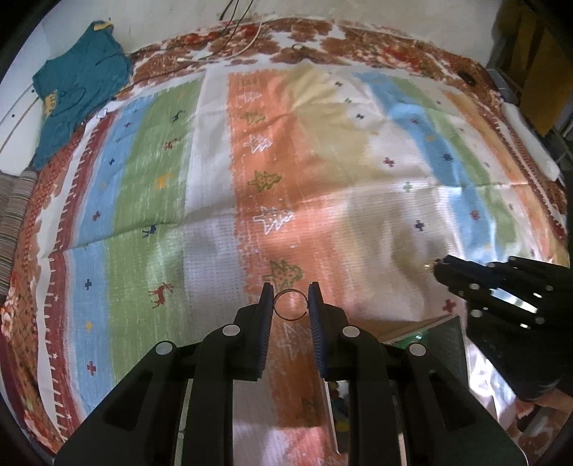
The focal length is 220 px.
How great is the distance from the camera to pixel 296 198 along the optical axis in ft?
0.841

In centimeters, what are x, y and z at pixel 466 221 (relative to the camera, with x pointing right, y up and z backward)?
(28.1, 2.3, -26.7)

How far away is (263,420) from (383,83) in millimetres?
675

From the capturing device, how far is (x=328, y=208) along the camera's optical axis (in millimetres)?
253

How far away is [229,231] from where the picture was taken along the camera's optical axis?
0.233 m

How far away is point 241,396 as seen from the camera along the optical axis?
0.542 ft

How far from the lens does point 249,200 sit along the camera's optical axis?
10.18 inches

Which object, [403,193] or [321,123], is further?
[321,123]

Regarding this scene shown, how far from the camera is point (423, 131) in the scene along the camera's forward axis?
34.9cm

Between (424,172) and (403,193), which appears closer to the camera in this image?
(403,193)

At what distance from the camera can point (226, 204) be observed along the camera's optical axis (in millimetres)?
255

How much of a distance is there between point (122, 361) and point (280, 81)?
54.3 centimetres

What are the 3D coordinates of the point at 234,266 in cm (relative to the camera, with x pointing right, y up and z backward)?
(-5.9, -3.2, -22.7)

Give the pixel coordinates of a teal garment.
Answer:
(79, 86)

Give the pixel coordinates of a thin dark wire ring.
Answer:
(290,304)

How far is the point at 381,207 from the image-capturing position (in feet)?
0.873

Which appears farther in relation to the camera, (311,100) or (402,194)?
(311,100)

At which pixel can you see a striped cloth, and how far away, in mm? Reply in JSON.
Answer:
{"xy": [251, 161], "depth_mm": 287}

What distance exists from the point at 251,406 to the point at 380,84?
648mm

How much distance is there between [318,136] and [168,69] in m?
0.527
